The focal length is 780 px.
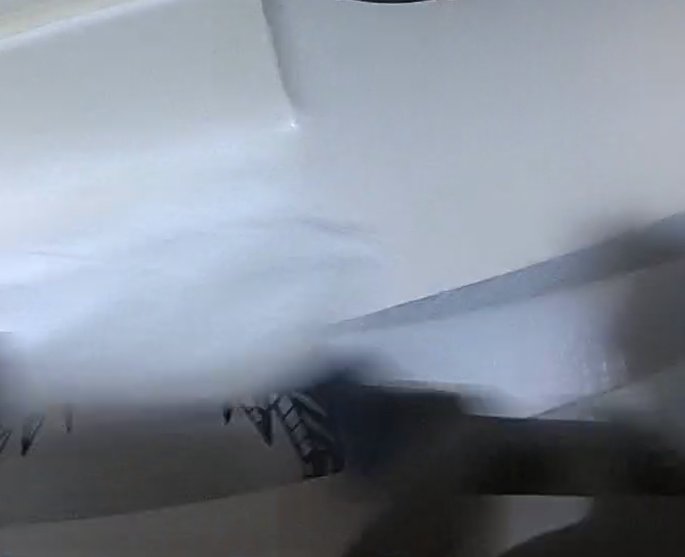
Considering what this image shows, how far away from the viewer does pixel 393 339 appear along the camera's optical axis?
0.579 feet

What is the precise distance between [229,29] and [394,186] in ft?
0.218

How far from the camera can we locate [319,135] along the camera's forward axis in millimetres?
240

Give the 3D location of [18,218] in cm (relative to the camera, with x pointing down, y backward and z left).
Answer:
(-1.8, -23.3, 10.4)

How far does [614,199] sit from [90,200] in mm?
159

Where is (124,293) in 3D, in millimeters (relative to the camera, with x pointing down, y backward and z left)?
(5, -206, 59)

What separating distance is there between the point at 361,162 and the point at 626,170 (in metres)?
0.080

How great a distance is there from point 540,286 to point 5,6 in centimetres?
16.8

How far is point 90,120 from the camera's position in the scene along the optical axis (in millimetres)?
227

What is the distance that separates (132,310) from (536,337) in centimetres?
10.4

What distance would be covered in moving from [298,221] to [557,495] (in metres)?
0.144

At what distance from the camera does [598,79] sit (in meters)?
0.238

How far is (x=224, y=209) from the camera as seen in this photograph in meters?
0.225

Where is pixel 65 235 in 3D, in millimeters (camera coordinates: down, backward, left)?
(-12, -228, 85)

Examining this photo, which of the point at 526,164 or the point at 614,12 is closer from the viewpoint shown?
the point at 526,164

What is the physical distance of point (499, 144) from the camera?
8.94 inches

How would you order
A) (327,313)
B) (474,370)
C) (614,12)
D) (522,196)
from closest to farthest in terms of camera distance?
(474,370)
(327,313)
(522,196)
(614,12)

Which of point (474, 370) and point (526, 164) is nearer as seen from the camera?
point (474, 370)

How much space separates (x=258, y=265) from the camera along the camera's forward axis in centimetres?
20.8

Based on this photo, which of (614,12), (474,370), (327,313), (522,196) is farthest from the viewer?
(614,12)

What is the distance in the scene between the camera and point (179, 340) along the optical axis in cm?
18.9

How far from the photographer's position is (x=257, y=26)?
0.711 ft

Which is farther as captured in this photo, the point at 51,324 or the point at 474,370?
the point at 51,324
